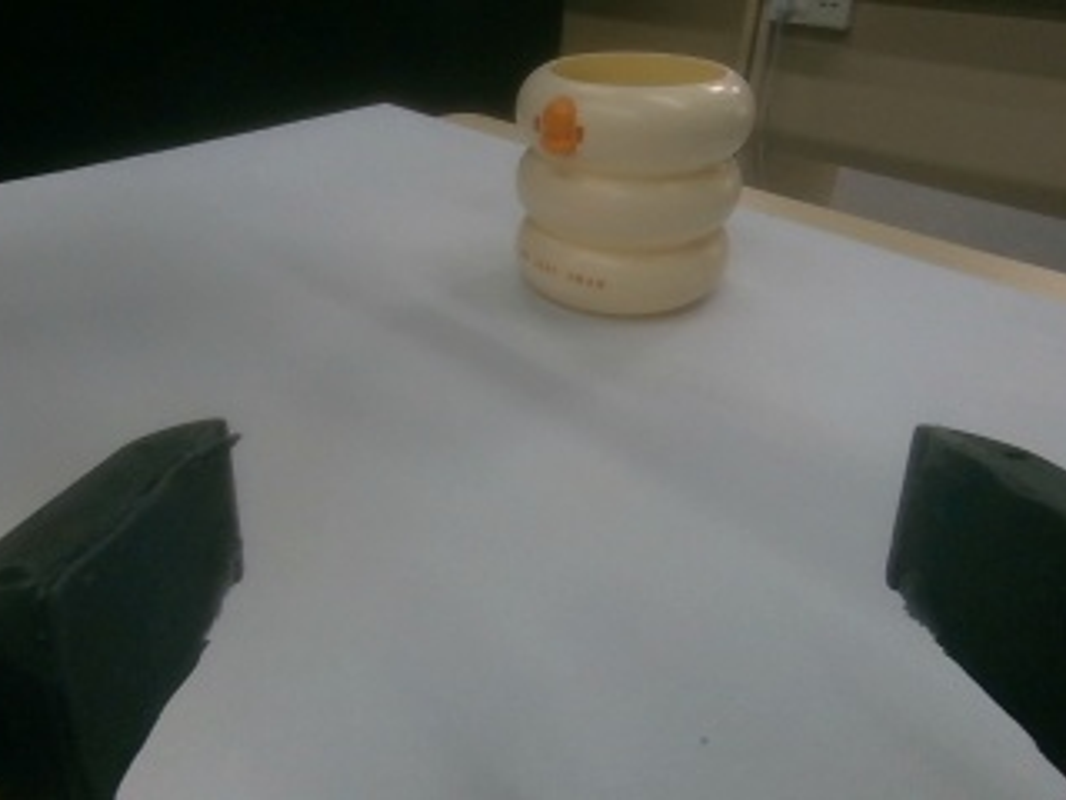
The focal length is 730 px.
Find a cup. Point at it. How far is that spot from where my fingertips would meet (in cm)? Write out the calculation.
Where the fingertips would meet: at (552, 441), depth ≈ 11.2 cm
Cup: at (634, 181), depth ≈ 29.5 cm
Ahead = object depth − fingertip depth = 29.5 − 11.2 = 18.3 cm
Right of the fingertips ≈ 4.8 cm
Down from the fingertips ≈ -9.5 cm
Distance = √(ahead² + right² + down²) = √(18.3² + 4.8² + (-9.5)²) = 21.2 cm
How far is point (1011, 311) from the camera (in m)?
0.336
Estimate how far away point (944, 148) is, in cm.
147.0
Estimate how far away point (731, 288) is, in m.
0.355
